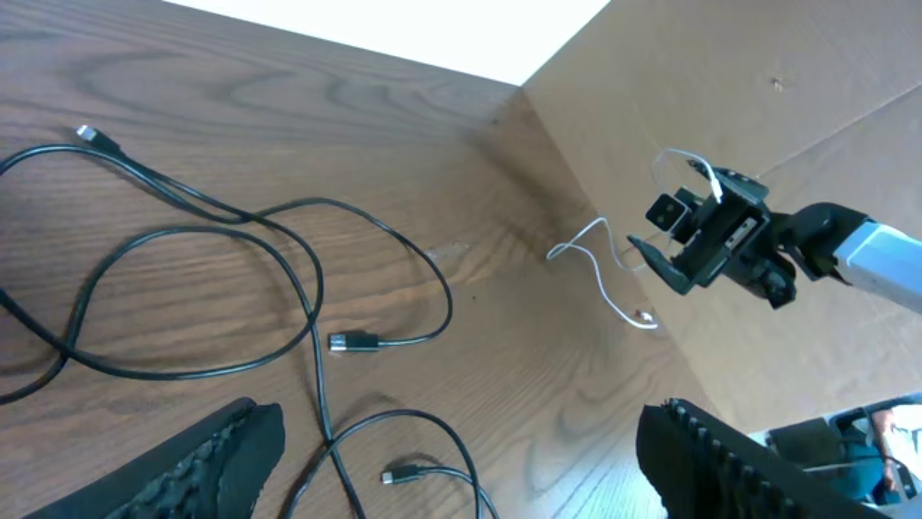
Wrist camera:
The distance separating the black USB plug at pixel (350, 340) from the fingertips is 0.31 meters.
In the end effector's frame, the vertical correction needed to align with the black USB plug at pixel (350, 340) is 0.16 meters down.
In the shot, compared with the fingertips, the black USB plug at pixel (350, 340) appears higher.
